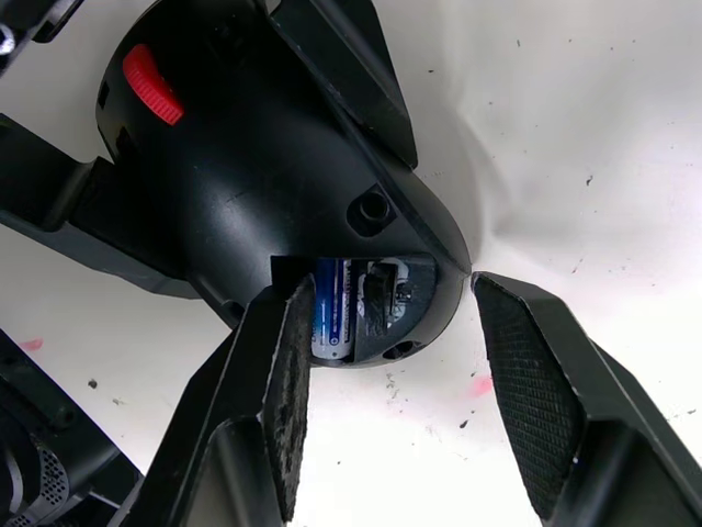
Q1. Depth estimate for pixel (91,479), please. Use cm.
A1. I'd say 24.8 centimetres.

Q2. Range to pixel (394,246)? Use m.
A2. 0.095 metres from the camera.

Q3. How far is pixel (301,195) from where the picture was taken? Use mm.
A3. It's 95 millimetres away.

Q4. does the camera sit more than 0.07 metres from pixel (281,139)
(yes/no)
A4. Yes

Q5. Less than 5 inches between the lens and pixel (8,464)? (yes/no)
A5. No

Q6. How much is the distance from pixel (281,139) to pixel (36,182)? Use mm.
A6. Just about 51 millimetres.

